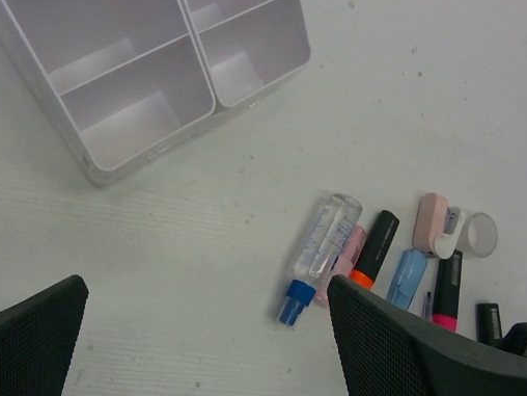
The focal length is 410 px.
If the wrist turned the camera toward the white four-compartment tray at pixel (150,152), would it be turning left or right? left
To push the white four-compartment tray at pixel (150,152) aside, should the gripper travel along the right or left part of the frame? left
